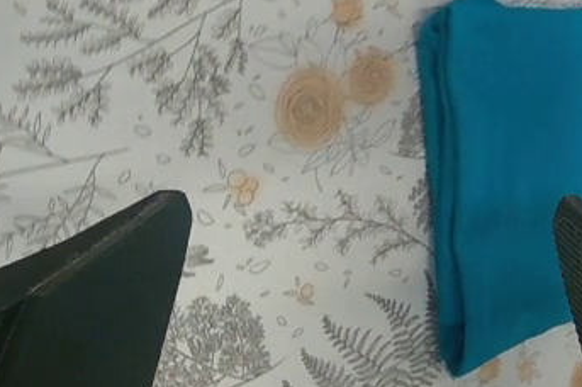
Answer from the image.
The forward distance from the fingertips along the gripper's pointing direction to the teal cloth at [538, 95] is 8 inches.
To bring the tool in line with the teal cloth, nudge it right.
